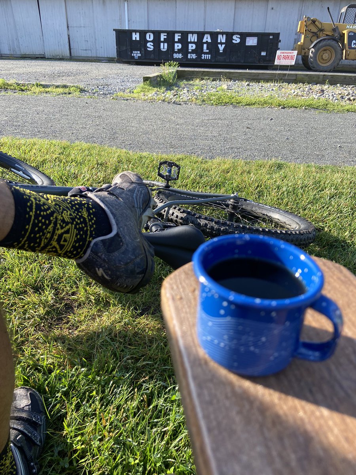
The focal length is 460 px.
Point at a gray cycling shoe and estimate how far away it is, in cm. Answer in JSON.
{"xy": [125, 237], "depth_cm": 112.3}
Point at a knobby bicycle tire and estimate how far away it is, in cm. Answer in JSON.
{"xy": [239, 218], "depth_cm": 185.1}
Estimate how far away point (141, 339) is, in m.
1.33
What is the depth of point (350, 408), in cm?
71.1
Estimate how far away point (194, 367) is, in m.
0.73
